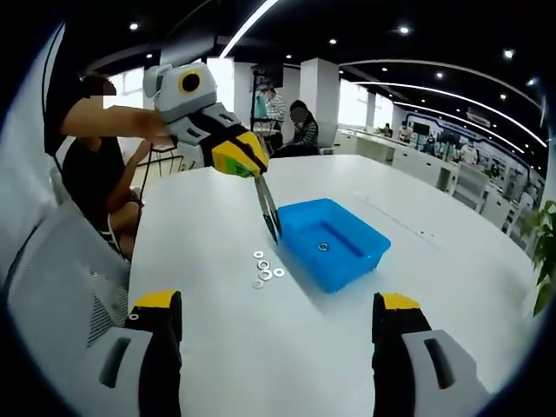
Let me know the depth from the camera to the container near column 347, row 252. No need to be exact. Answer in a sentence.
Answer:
The distance between the lens and the container near column 347, row 252 is 294 millimetres.
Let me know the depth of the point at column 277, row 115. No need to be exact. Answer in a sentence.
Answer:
The distance between the lens and the point at column 277, row 115 is 1919 millimetres.
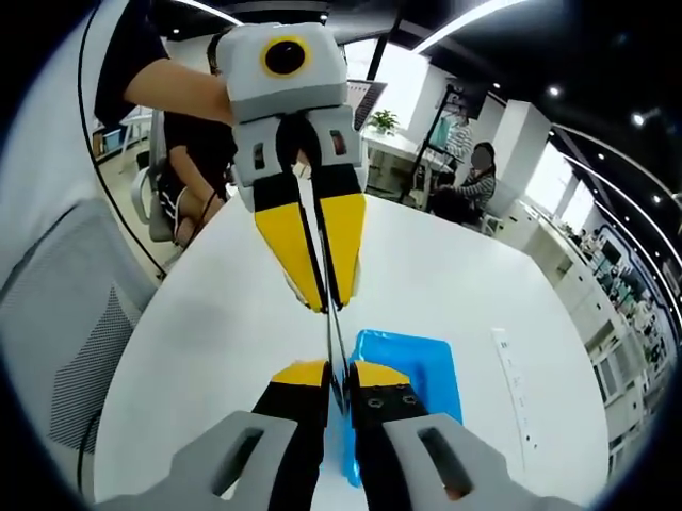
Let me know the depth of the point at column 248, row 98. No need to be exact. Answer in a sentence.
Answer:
The distance between the lens and the point at column 248, row 98 is 104 millimetres.
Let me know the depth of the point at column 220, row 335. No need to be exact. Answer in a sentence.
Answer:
The distance between the lens and the point at column 220, row 335 is 228 millimetres.
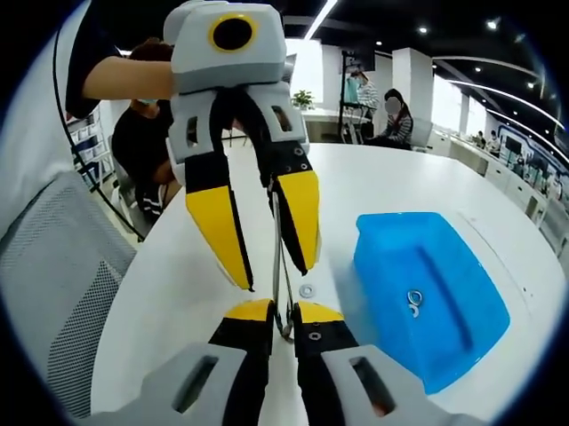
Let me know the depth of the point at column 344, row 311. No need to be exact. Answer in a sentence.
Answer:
The distance between the lens and the point at column 344, row 311 is 144 millimetres.
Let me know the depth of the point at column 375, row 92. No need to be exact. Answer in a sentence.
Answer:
The distance between the lens and the point at column 375, row 92 is 1566 millimetres.
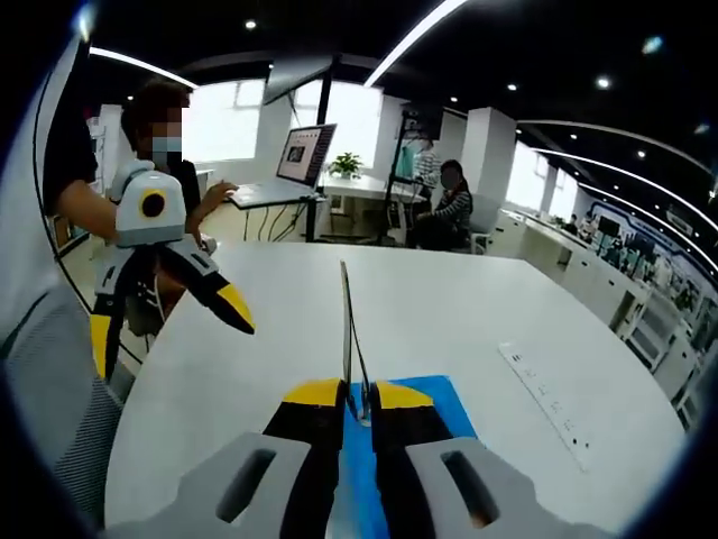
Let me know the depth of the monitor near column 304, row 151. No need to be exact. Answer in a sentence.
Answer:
The distance between the lens and the monitor near column 304, row 151 is 744 millimetres.
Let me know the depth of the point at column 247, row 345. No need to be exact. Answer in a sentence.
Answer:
The distance between the lens and the point at column 247, row 345 is 296 millimetres.
